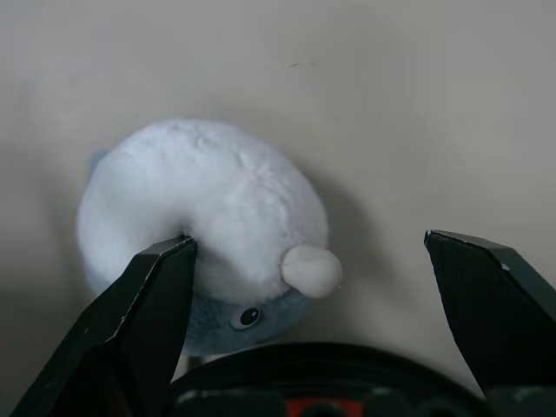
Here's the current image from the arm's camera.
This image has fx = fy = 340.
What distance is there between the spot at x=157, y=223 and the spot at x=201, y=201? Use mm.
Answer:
14 millimeters
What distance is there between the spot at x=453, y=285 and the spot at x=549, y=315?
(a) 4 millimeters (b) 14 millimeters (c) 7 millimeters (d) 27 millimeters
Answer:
(d) 27 millimeters
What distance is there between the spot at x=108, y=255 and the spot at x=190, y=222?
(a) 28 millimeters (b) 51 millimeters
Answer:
(a) 28 millimeters
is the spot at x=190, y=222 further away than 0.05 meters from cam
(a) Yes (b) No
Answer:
(a) Yes
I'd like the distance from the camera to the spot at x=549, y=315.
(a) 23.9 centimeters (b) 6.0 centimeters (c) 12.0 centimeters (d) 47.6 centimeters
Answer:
(b) 6.0 centimeters
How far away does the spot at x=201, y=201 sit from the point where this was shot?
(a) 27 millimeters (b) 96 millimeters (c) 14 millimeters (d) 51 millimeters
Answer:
(b) 96 millimeters
